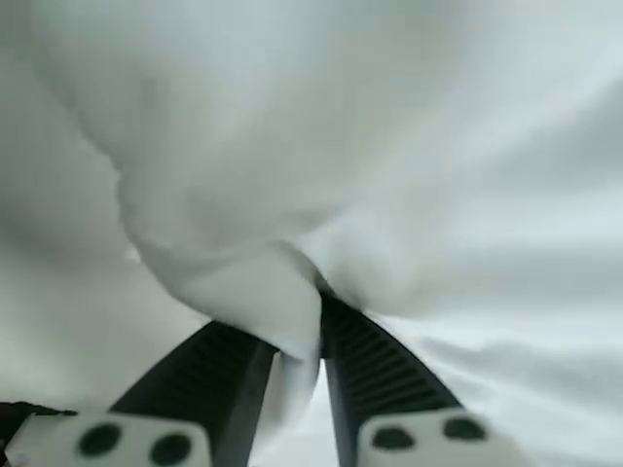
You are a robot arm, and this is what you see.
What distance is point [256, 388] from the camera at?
Its depth is about 10.2 centimetres.
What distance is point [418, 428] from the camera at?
About 7.6 centimetres.
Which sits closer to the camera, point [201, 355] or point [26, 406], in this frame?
point [201, 355]
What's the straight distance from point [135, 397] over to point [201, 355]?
Looks like 1.6 centimetres.
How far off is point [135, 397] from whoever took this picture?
8.6 centimetres, roughly.
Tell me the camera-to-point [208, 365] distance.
The camera is 9.5 centimetres from point [208, 365].
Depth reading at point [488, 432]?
About 7.6 centimetres from the camera.
